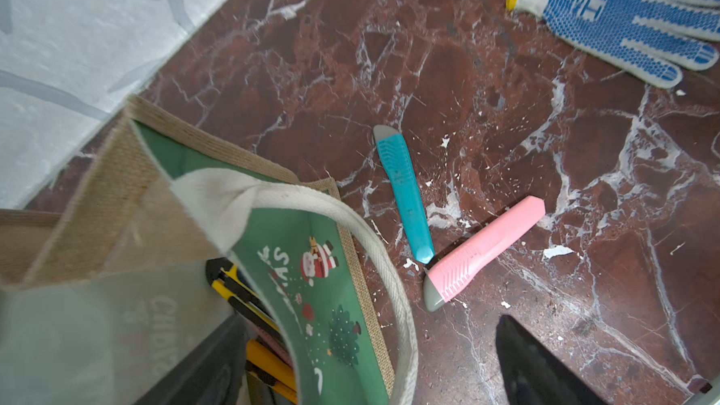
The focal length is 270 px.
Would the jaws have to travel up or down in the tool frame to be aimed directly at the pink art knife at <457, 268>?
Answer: Down.
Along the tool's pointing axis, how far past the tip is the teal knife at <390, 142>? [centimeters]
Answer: 24.2cm.
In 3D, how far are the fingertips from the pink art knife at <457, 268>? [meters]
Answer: 0.212m.
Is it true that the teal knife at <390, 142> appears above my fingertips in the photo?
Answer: Yes.
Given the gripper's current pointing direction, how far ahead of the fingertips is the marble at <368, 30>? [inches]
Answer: 13.9in.
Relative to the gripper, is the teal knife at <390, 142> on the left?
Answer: No.
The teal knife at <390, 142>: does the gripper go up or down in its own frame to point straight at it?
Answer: Down.
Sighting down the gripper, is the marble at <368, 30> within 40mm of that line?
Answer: No.
